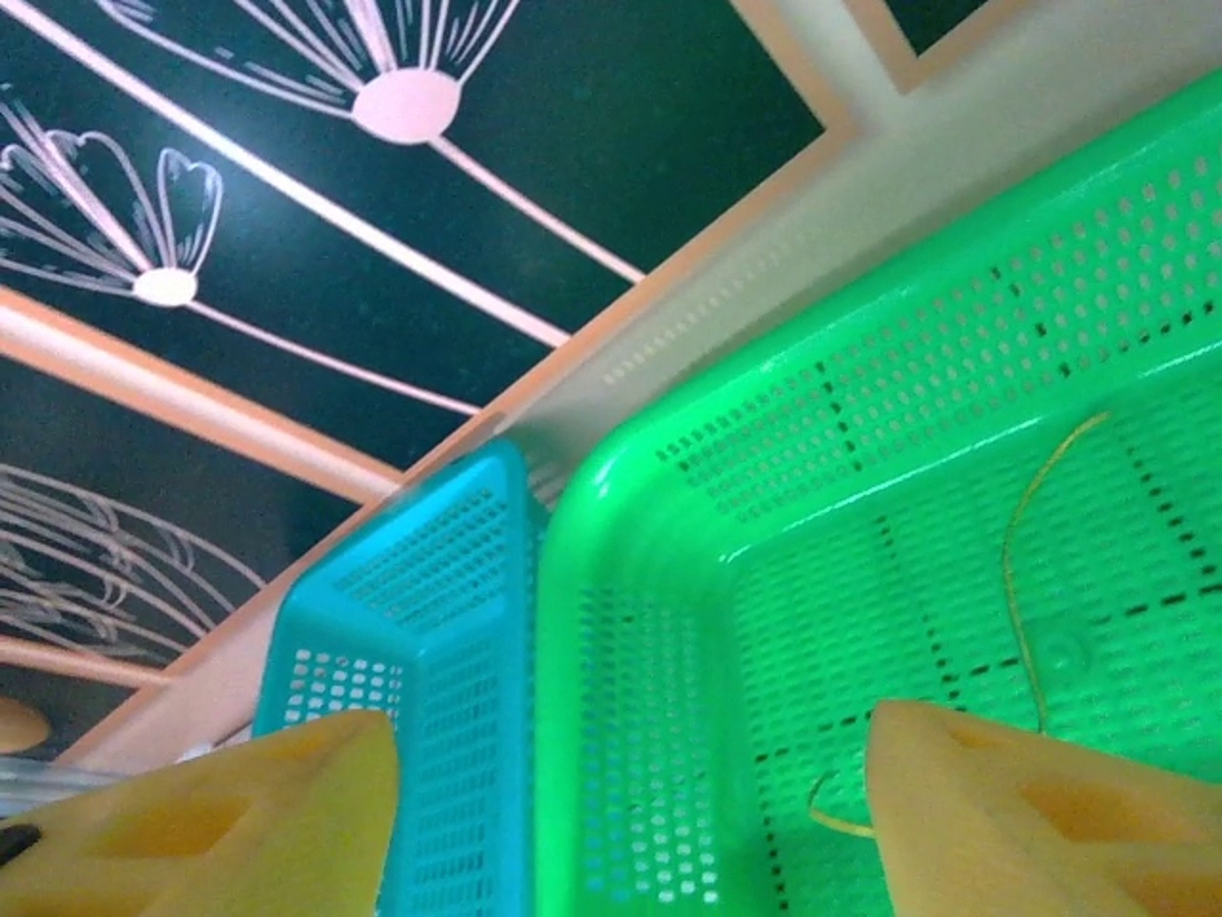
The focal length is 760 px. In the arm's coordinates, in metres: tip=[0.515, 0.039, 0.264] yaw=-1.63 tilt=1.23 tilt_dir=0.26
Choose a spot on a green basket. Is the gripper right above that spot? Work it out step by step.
Green basket: at (631, 574)
Going straight down, the gripper lands at: (1143, 915)
Offset right in the image ≈ -0.153 m
Offset up in the image ≈ 0.154 m
Image right, in the arm's axes = (cos(yaw), sin(yaw)) = (cos(-1.63), sin(-1.63)) = (-0.059, -0.998)
Image up, in the arm's axes = (-sin(yaw), cos(yaw)) = (0.998, -0.059)
Move = offset right × image right + offset up × image up = -0.153 × (-0.059, -0.998) + 0.154 × (0.998, -0.059) = (0.163, 0.144) m
New position = tip + move = (0.515, 0.039) + (0.163, 0.144) = (0.678, 0.183) m
Length of the move = √(0.163² + 0.144²) = 0.217 m
Lined up (within 0.02 m)? 0.217 ≥ 0.02, so no
